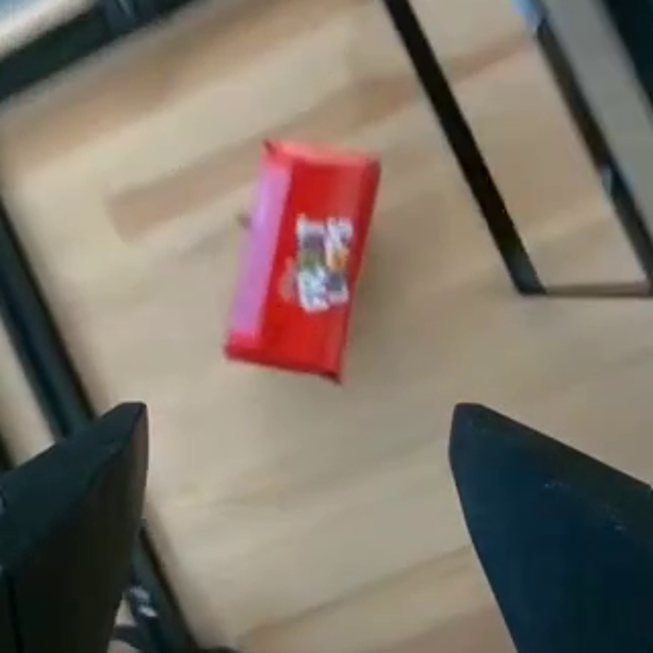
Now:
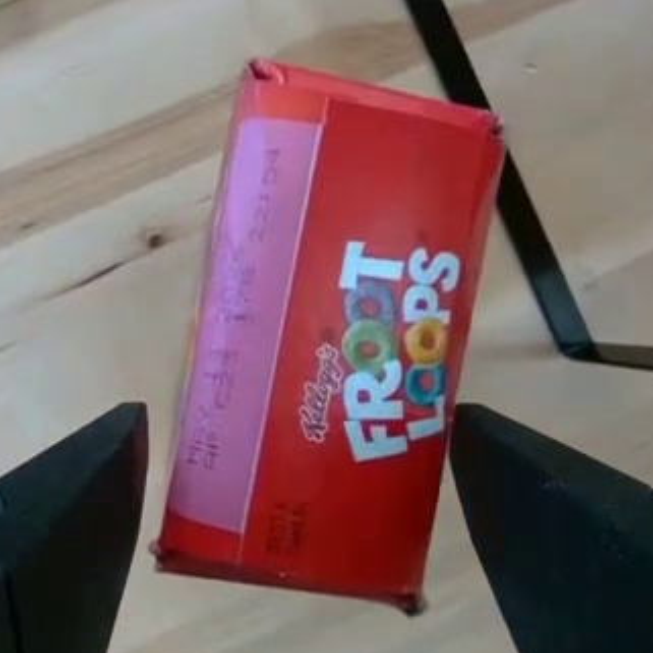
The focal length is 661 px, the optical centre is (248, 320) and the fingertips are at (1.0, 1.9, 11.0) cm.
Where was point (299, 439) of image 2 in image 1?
[280, 300]
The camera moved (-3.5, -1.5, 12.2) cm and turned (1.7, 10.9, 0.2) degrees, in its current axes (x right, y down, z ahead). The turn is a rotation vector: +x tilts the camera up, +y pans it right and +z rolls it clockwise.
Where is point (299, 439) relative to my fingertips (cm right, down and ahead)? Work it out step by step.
Match in image 1: (280, 300)
Lens distortion: small
Without the rotation = (280, 300) rotated by (-1.7, -10.9, -0.2) degrees = (154, 320)
Parallax in x = 154 - 299 = -145 px
Pixels from centre = 154 - 248 = -94 px
Depth = (focal length * move right - pixels from centre * move ahead) / parallax = (661 * (-3.5) - (-94) * 12.2) / (-145) = (-2313.5 - (-1146.8)) / (-145) = -1166.7 / (-145) = 8.0 cm
Right of the camera = (x - centre x) * depth / focal length = (299 - 248) * 8.0 / 661 = 0.6 cm
Down from the camera = (y - centre y) * depth / focal length = (439 - 320) * 8.0 / 661 = 1.4 cm
From the fingertips = (right, down, depth) - fingertips = (0.6, 1.4, 8.0) - (1.0, 1.9, 11.0) = (-0.4, -0.5, -3.0) cm
Would the fingertips close on that exact spot? maybe
